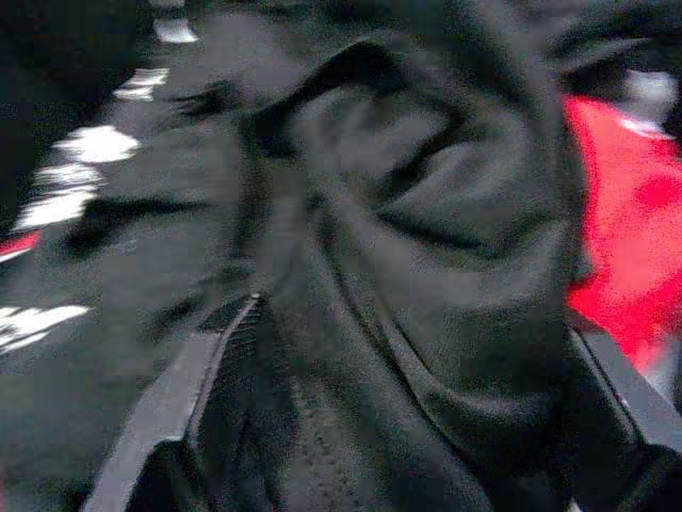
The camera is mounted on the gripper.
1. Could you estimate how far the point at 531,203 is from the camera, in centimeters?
The point at 531,203 sits about 8.2 cm away.
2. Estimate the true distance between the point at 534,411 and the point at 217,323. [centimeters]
Somewhere around 6.5 cm.
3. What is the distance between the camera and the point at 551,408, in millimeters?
I'd say 78 mm.
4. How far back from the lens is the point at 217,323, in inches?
Estimated at 3.7 in.
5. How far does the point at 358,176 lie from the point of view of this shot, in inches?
About 4.5 in from the camera.
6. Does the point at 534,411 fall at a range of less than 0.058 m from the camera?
No.
